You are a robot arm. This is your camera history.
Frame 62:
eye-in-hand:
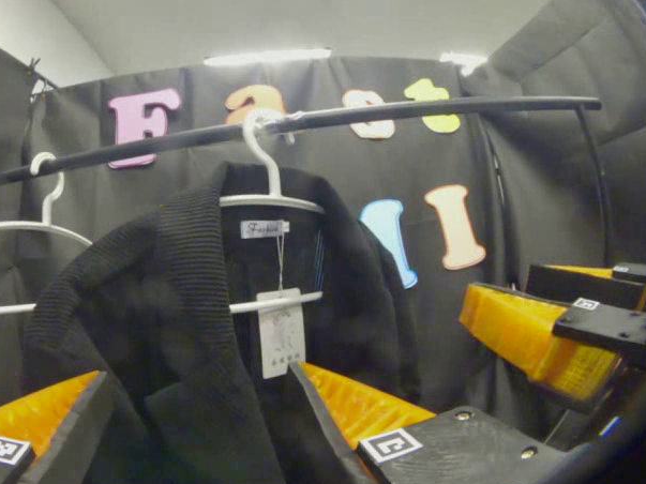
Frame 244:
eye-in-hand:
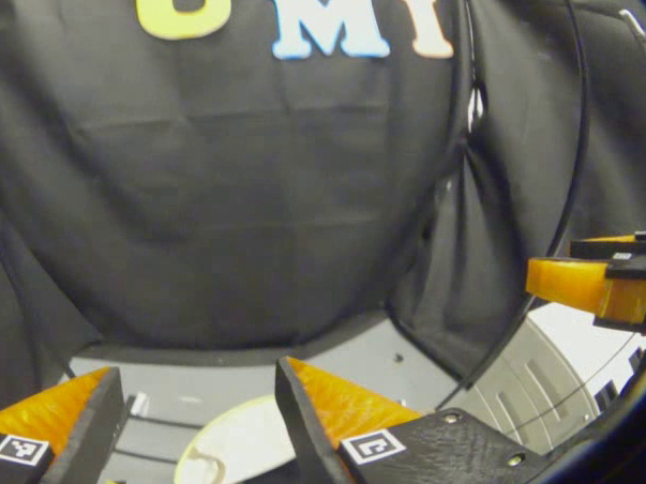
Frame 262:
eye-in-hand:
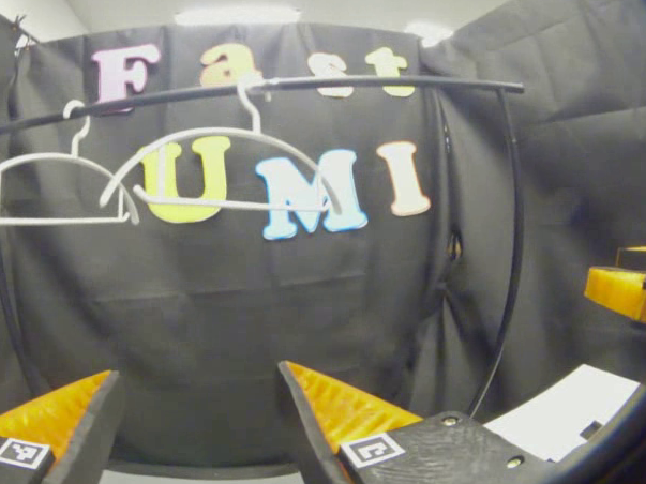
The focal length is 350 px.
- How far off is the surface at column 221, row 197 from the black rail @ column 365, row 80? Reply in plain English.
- 30.4 inches
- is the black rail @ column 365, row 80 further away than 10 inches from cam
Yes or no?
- Yes
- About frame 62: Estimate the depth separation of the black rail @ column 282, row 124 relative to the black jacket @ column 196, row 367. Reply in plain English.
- Looks like 5.0 inches.
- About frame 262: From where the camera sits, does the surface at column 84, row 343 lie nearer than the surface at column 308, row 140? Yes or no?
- Yes
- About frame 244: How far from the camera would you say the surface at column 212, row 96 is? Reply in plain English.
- 32.4 inches from the camera.
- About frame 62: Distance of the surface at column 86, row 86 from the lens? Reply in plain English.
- Depth: 39.9 inches.
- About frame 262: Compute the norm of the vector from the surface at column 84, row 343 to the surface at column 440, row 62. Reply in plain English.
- Around 71.0 inches.
